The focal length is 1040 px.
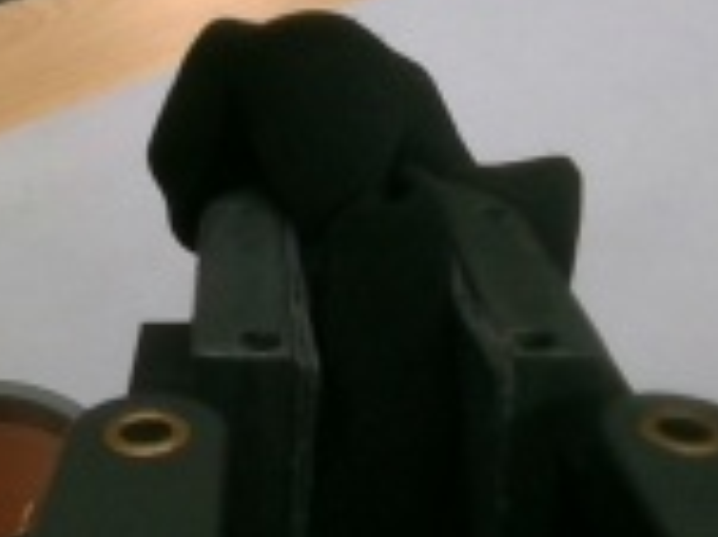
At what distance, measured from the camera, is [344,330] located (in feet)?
0.298

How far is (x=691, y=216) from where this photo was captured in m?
0.443

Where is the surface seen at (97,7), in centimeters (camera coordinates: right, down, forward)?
(-12.8, -12.7, 48.6)

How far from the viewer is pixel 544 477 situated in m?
0.080

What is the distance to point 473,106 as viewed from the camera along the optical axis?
0.459 metres

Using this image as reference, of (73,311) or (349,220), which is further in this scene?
(73,311)

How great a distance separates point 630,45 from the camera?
0.508 m

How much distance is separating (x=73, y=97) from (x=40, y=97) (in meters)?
0.015

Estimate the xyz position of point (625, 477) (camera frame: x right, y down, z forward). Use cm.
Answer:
(1.7, 1.3, 6.9)

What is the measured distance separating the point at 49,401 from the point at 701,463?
0.190 m

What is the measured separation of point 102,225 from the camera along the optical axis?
381mm

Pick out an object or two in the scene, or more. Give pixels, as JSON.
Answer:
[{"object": "cloth", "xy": [301, 106]}]

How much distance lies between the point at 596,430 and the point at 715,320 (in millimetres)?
356

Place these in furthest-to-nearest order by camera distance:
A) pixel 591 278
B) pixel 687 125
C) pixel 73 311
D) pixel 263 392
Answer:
pixel 687 125
pixel 591 278
pixel 73 311
pixel 263 392

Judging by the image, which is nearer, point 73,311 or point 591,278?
point 73,311

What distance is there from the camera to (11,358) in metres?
0.339

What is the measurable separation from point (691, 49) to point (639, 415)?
0.476 m

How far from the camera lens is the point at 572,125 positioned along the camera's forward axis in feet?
1.523
